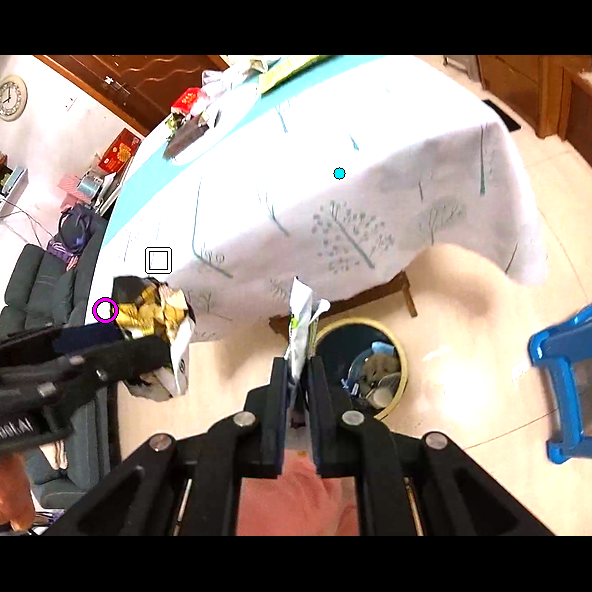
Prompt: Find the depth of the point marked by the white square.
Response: Roughly 30.3cm.

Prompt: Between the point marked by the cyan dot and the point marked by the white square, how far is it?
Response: Roughly 23.3cm.

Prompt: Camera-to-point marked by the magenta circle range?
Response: Roughly 36.1cm.

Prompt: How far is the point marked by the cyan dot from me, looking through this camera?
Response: Roughly 20.3cm.

